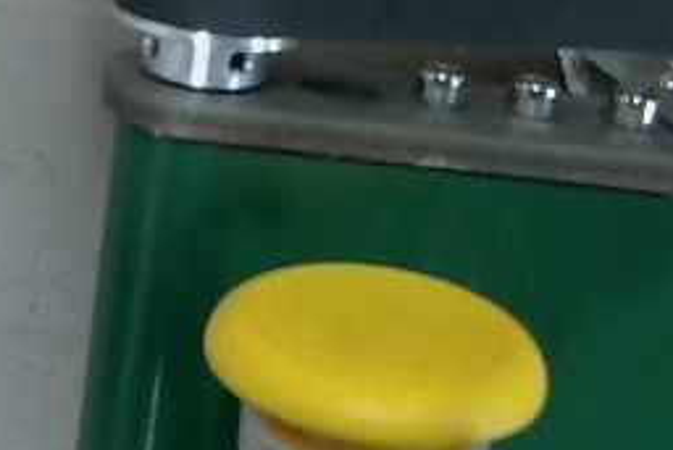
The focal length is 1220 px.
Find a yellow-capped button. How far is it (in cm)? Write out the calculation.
Location: (385, 367)
Opposite edges: (211, 365), (542, 365)
Size in pixels = 542 - 211 = 331 px
Real size ≈ 3.9 cm
Depth = focal length × real size / size in pixels = 1220 × 3.9 / 331 = 14.4 cm
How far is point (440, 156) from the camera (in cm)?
16.6
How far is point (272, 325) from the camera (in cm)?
14.5
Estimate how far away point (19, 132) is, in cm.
23.7
